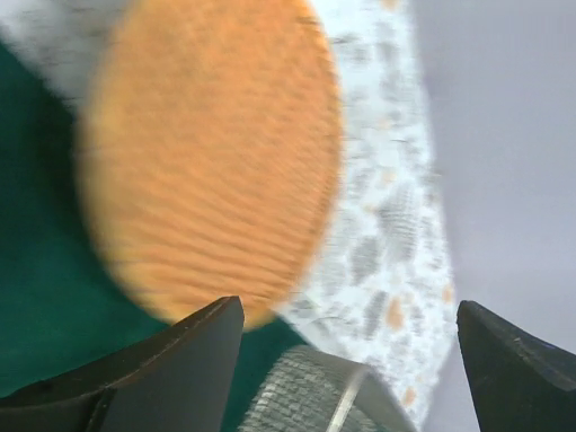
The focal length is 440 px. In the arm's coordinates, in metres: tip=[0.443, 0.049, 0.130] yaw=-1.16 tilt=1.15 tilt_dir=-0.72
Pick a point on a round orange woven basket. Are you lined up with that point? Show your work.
Round orange woven basket: at (209, 170)
Going straight down, the gripper lands at: (148, 251)
Error right in the picture: about 0.045 m
Error up in the picture: about 0.022 m
Picture right, in the arm's axes = (cos(yaw), sin(yaw)) = (cos(-1.16), sin(-1.16)) = (0.399, -0.917)
Picture up, in the arm's axes = (-sin(yaw), cos(yaw)) = (0.917, 0.399)
Move = error right * picture right + error up * picture up = 0.045 * (0.399, -0.917) + 0.022 * (0.917, 0.399) = (0.038, -0.032) m
Goal = tip + move = (0.443, 0.049) + (0.038, -0.032) = (0.481, 0.017) m
Length of the move = sqrt(0.038^2 + (-0.032)^2) = 0.050 m
Lined up (within 0.02 m)? 0.050 >= 0.02, so no
